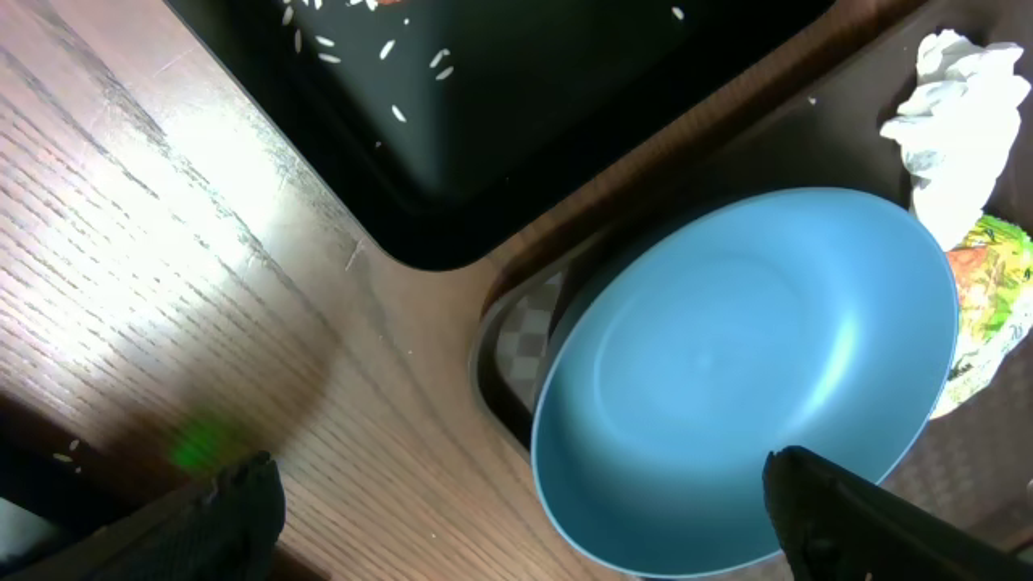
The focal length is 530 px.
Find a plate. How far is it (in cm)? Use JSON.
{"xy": [759, 372], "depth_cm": 27.8}
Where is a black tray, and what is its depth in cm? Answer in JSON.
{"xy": [533, 97], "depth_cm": 20.1}
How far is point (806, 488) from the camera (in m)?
0.08
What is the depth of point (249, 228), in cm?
20.2
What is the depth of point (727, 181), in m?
0.23
